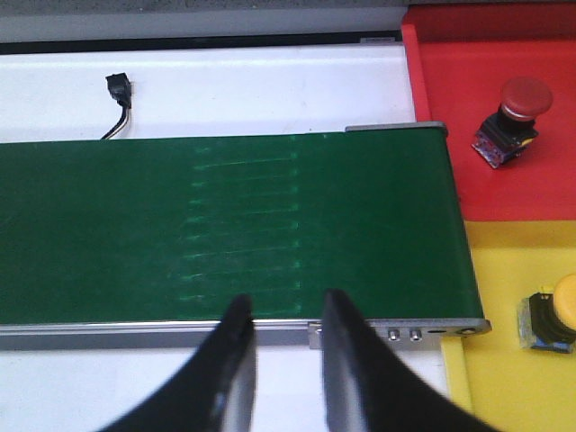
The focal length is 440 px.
To set a cup down right next to the red-capped button at (526, 98), which side of the image should it go on, right or left? Answer: Right.
Annotating this image, I draw a line starting at the yellow button at (564, 292) and ending at the gripper. Does it head right or left? Answer: Left.
Suppose the yellow button at (564, 292) was the goal and the gripper had been traveling to the left as the camera sees it. Has it stopped short or overshot? Answer: Overshot.
